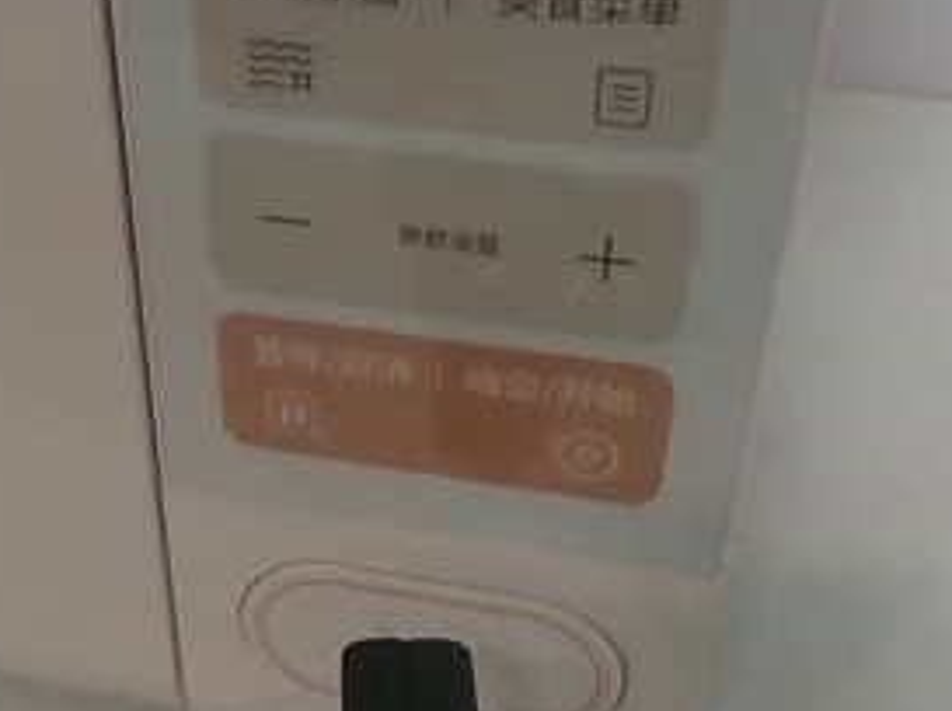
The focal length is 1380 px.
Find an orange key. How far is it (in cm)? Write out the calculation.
Location: (441, 402)
Endpoints: (221, 378), (666, 439)
Apparent size = √((666 − 221)² + (439 − 378)²) = 449 px
True size ≈ 5.8 cm
Depth = focal length × true size / apparent size = 1380 × 5.8 / 449 = 17.8 cm
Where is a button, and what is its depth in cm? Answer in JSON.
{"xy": [535, 667], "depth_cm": 19.8}
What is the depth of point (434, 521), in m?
0.19
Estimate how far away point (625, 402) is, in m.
0.17
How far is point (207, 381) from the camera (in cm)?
18.4
